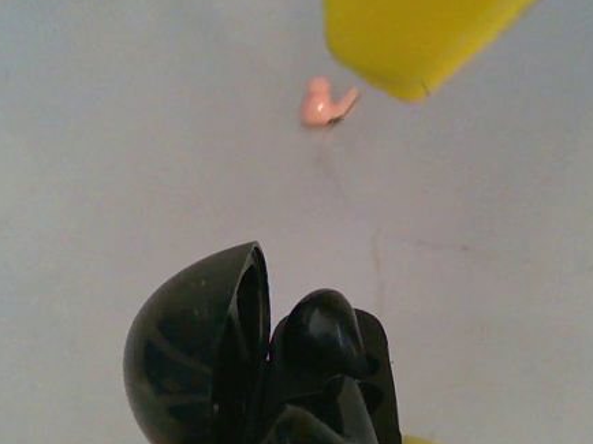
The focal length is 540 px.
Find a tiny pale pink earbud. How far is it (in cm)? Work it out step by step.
Location: (325, 101)
Opposite edges: (303, 97), (347, 112)
Apparent size = √((347 - 303)² + (112 - 97)²) = 46 px
Real size ≈ 2.3 cm
Depth = focal length · real size / apparent size = 540 · 2.3 / 46 = 27.0 cm
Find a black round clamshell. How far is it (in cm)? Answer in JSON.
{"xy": [193, 354], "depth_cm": 6.6}
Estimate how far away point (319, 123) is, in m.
0.252
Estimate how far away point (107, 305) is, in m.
0.208
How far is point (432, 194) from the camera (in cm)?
22.7
